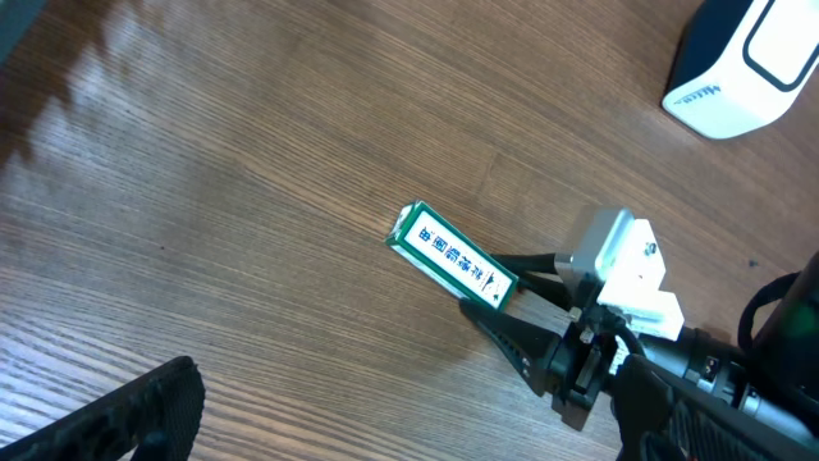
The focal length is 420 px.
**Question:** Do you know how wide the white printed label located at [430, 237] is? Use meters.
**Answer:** 0.022

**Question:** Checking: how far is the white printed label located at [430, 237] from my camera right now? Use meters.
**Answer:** 0.273

